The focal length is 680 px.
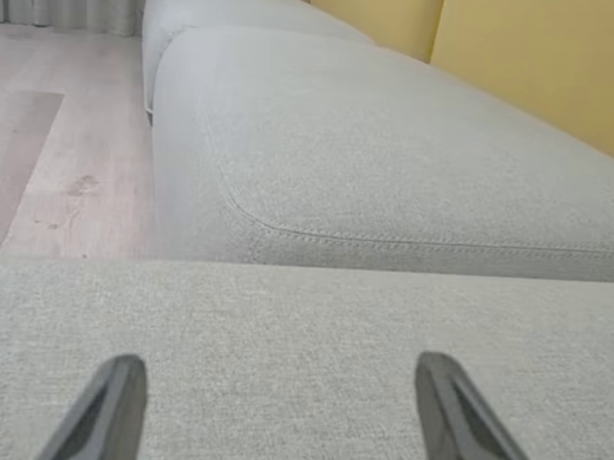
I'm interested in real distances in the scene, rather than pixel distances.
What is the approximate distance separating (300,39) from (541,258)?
91.9 centimetres

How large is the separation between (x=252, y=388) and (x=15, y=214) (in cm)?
117.0

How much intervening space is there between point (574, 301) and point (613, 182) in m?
0.415

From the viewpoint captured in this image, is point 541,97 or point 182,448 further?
point 541,97

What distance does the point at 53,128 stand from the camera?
6.026ft

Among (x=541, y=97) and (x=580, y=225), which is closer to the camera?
(x=580, y=225)

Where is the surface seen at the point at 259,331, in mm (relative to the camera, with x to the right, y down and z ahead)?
(-21, 45, 297)

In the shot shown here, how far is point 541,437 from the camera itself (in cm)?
24.6

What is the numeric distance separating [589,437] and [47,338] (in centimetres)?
21.5

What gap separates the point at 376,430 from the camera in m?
0.236

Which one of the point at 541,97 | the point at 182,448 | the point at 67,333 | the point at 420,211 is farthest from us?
the point at 541,97

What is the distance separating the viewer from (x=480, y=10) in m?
1.420

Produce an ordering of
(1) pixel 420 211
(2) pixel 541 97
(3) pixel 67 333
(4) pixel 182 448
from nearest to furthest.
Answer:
(4) pixel 182 448
(3) pixel 67 333
(1) pixel 420 211
(2) pixel 541 97

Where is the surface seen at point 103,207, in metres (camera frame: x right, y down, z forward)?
(-0.414, -0.045, 1.380)

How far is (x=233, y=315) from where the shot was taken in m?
0.309

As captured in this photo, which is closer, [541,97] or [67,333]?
[67,333]

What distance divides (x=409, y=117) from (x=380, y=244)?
31.2cm

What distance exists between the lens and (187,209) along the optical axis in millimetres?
675

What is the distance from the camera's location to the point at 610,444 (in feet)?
0.810

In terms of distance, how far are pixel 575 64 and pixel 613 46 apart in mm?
84

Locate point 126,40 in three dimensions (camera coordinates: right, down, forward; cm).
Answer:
(-82.2, -85.5, 319.6)

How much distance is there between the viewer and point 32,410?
0.725 feet

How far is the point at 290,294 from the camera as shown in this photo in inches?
13.63
